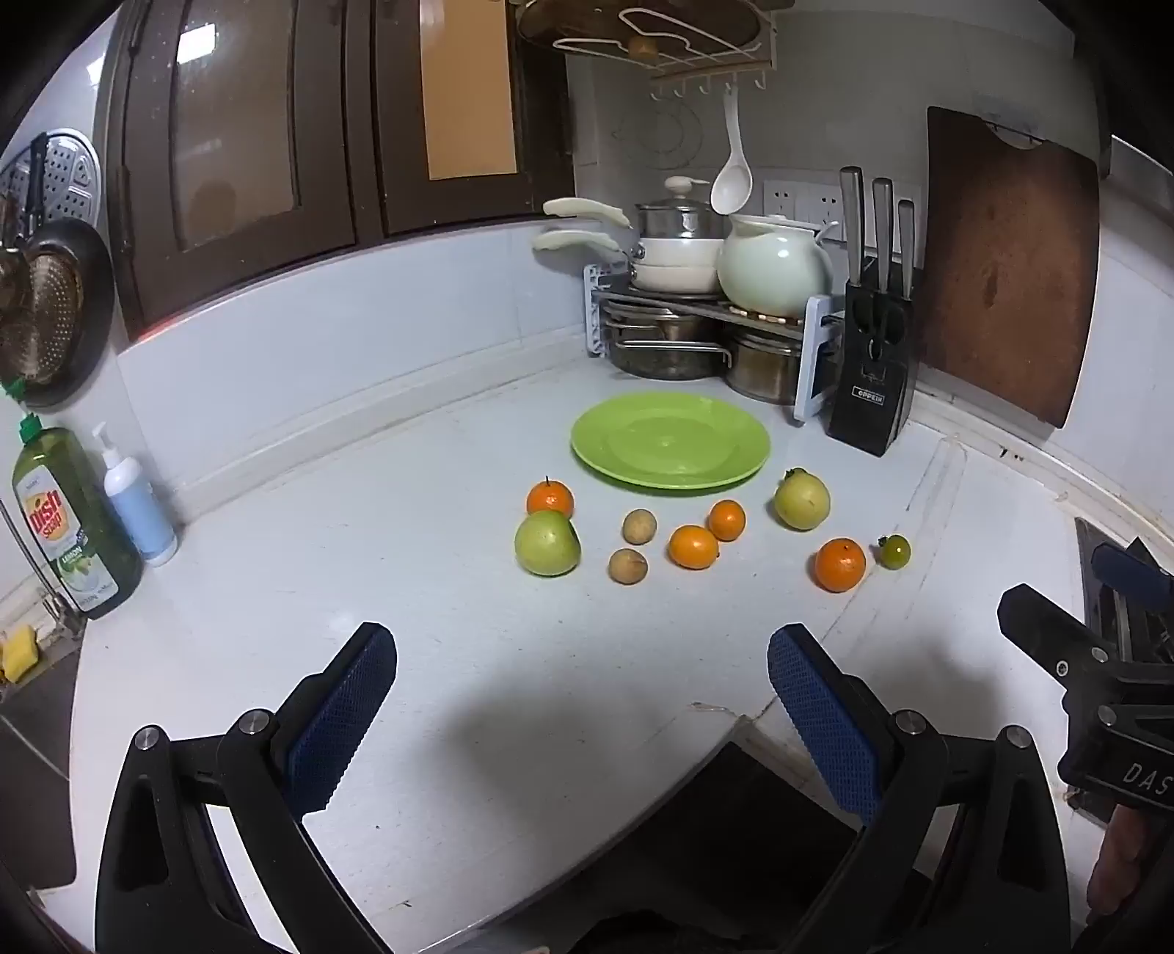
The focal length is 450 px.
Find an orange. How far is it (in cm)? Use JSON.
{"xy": [841, 564], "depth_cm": 29.2}
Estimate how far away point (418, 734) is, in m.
0.234
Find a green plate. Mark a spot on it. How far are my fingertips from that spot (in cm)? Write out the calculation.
Where the fingertips would meet: at (581, 614), depth ≈ 13.1 cm
Green plate: at (650, 439), depth ≈ 50.8 cm
Ahead = object depth - fingertip depth = 50.8 - 13.1 = 37.7 cm
Right of the fingertips ≈ 7.8 cm
Down from the fingertips ≈ -10.1 cm
Straight-line distance = √(ahead² + right² + down²) = √(37.7² + 7.8² + (-10.1)²) = 39.8 cm
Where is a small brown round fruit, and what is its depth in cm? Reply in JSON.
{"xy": [625, 568], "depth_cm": 32.6}
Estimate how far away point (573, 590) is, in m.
0.331
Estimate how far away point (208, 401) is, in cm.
41.5
